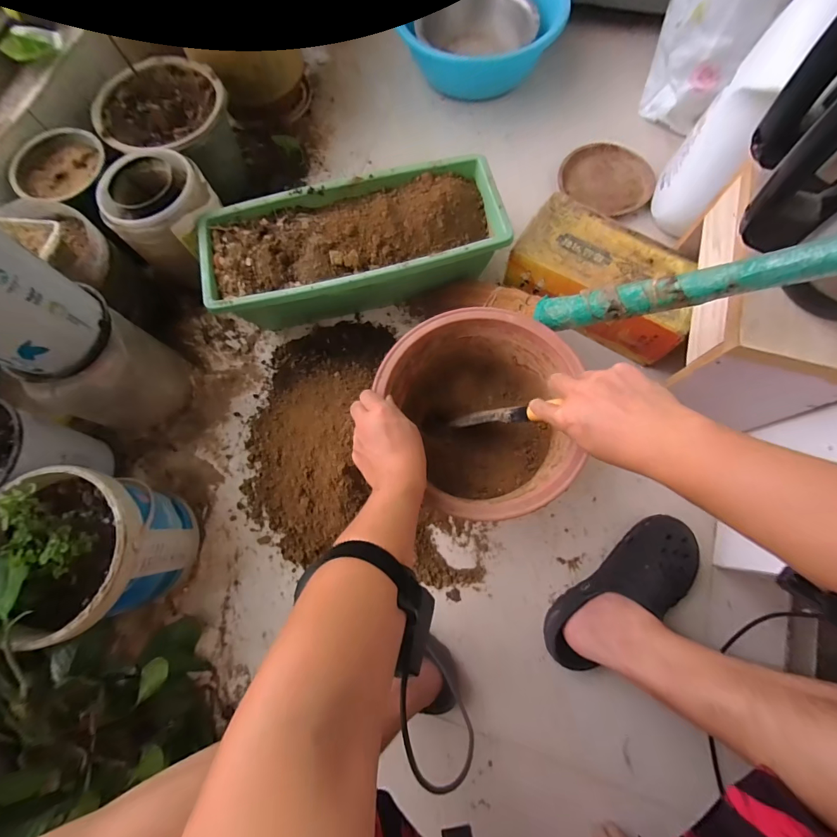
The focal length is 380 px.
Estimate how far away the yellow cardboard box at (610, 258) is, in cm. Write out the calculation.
Edges: (515, 241), (688, 331)
True size ≈ 33.8 cm
Apparent size = √((688 - 515)² + (331 - 241)²) = 195 px
Depth = focal length × true size / apparent size = 380 × 33.8 / 195 = 65.9 cm
